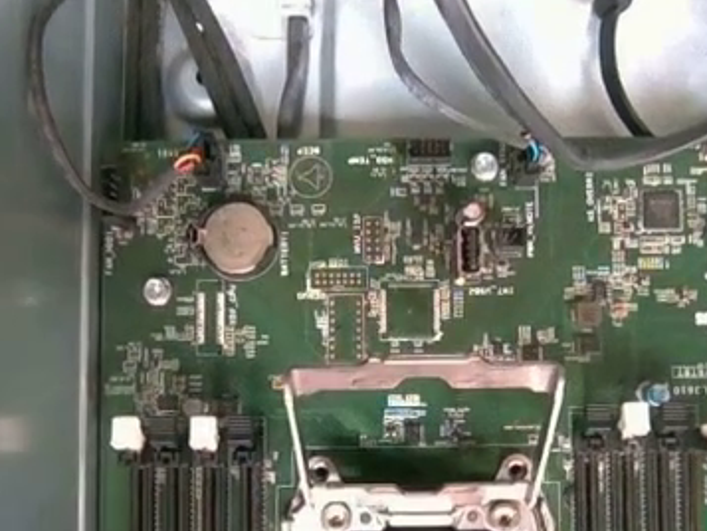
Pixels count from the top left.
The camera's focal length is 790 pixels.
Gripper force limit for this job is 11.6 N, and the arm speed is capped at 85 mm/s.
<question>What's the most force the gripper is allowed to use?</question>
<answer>11.6 N</answer>
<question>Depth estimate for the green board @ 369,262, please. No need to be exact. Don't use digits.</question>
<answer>twenty-three centimetres</answer>
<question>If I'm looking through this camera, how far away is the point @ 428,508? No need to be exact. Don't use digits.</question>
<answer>twenty-one centimetres</answer>
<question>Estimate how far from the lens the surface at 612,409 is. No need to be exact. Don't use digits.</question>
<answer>twenty-one centimetres</answer>
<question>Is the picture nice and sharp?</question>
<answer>No, it's a bit soft and blurry</answer>
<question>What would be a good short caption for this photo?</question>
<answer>Inside a computer: a motherboard up close</answer>
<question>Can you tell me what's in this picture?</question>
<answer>It shows a green computer circuit board inside a metal case, with a round coin battery, a metal socket frame, black slots on both sides and dark cables running along the top.</answer>
